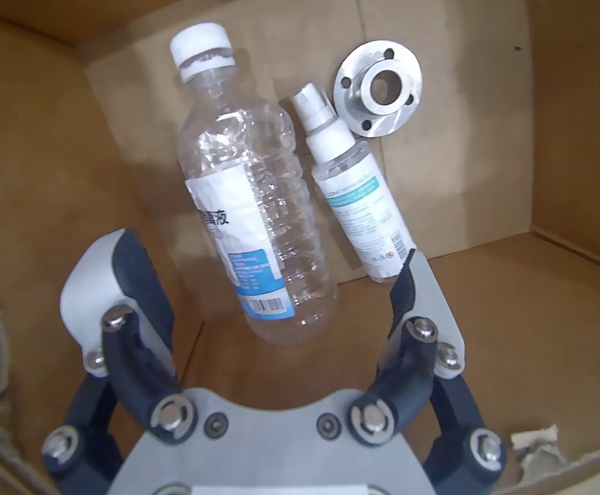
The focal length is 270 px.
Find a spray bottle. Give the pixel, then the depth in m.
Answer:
[356, 187], 0.161 m

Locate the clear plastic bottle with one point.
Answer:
(256, 204)

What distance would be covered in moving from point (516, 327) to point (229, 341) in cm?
18.7

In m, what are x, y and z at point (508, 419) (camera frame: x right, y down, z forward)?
(0.091, 0.075, 0.117)

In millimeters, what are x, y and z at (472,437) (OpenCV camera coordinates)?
(43, 47, 67)

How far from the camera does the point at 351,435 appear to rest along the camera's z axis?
6.0cm

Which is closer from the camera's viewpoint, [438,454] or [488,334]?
[438,454]

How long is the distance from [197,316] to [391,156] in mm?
203

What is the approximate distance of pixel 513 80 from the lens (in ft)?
0.588

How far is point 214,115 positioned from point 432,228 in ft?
0.604

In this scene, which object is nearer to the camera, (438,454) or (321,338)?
(438,454)

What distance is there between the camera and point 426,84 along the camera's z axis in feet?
0.588

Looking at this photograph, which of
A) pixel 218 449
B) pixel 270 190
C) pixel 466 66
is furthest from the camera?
pixel 466 66

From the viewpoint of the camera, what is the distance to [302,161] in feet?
0.616

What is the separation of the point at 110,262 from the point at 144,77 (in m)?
0.139

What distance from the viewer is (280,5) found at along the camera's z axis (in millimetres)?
149

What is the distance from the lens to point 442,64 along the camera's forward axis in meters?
0.175

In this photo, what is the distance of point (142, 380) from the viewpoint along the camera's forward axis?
0.208 ft

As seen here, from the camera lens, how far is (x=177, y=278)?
211 millimetres
